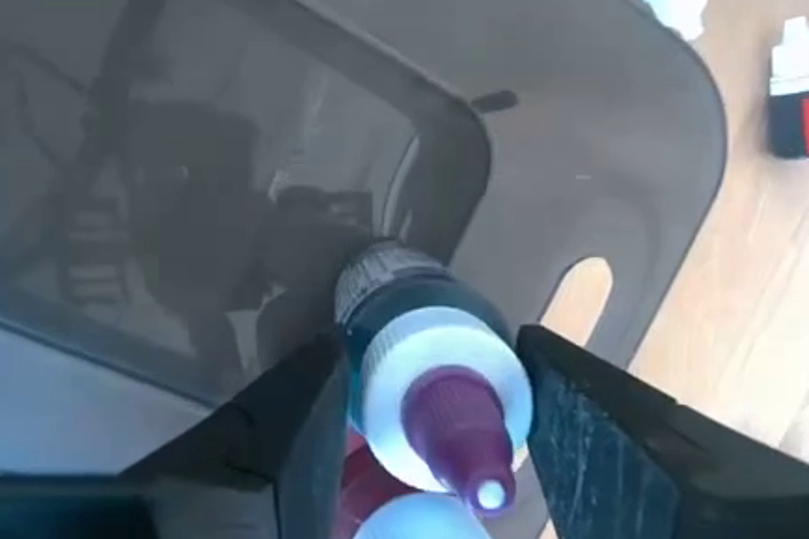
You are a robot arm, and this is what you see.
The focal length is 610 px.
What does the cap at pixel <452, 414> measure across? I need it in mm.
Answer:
13 mm
